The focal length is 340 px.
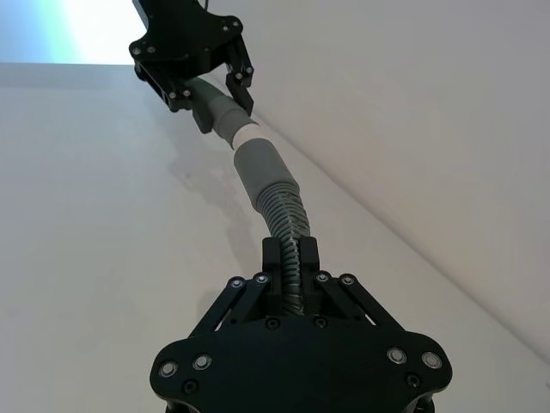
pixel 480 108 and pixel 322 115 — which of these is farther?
pixel 322 115

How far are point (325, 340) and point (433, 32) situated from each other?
37.7 cm

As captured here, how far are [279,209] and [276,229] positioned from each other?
1.0 centimetres

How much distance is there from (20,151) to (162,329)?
32.4 cm

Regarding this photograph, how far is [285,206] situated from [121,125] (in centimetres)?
44.6

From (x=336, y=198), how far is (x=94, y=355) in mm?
360

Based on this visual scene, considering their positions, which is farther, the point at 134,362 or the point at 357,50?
the point at 357,50

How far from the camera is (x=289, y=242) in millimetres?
169

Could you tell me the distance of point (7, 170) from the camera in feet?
1.350

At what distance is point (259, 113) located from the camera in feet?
2.101

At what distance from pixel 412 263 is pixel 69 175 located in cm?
46.0

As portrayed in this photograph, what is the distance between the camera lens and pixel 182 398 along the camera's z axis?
9.1cm

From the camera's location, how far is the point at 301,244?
0.542ft

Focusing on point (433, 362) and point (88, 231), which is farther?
point (88, 231)

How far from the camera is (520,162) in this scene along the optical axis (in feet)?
1.139

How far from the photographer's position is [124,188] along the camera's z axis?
0.430m

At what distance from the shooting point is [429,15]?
0.359 meters

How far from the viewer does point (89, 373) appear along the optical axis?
0.267 meters

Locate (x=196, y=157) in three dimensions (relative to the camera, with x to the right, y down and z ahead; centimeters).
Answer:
(-12.0, -7.2, 50.2)

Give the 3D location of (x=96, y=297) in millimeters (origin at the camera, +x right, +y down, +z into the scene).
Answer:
(-170, 86, 317)

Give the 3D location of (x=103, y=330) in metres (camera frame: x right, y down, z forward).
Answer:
(-0.152, 0.109, 0.294)

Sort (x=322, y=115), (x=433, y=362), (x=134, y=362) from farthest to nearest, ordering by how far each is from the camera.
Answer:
1. (x=322, y=115)
2. (x=134, y=362)
3. (x=433, y=362)

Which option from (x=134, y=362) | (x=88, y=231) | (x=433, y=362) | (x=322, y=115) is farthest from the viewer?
(x=322, y=115)
